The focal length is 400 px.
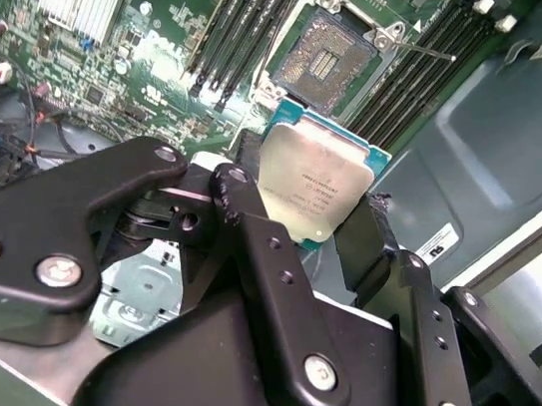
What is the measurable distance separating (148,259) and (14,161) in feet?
0.382

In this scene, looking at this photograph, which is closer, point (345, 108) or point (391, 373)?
point (391, 373)

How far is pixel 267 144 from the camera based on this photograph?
147 millimetres

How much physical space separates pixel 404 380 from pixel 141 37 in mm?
275

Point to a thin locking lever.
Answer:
[422, 48]

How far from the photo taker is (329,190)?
0.150m

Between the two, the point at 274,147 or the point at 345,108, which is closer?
the point at 274,147

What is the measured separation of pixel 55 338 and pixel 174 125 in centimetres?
26.7

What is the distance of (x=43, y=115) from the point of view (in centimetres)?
30.6

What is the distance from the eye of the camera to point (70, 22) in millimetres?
265

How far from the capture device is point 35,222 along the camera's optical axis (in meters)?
0.067

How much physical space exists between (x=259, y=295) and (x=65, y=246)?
0.112ft

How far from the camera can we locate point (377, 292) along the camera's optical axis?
11.6cm

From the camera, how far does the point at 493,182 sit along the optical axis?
213 millimetres

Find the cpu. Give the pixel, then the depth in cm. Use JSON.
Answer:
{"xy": [315, 181], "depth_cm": 14.9}

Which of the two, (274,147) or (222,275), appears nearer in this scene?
(222,275)

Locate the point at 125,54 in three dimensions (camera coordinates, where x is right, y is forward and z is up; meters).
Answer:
(-0.103, 0.280, 0.105)

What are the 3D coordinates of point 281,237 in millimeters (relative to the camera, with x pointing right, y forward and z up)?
(3, 89, -8)

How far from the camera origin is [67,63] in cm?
28.8
